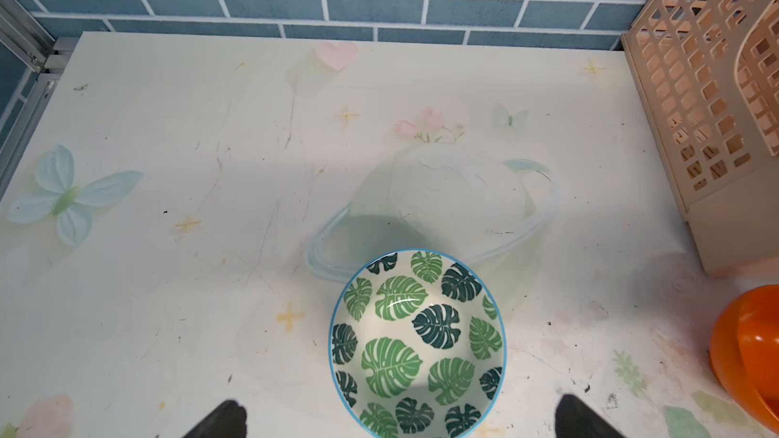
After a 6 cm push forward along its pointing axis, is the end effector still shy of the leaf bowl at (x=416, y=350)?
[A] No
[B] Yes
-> [B]
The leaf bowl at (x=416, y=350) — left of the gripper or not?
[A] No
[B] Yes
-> [A]
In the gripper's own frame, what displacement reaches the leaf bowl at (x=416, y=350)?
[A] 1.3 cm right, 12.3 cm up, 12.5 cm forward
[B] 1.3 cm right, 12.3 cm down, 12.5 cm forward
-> [B]
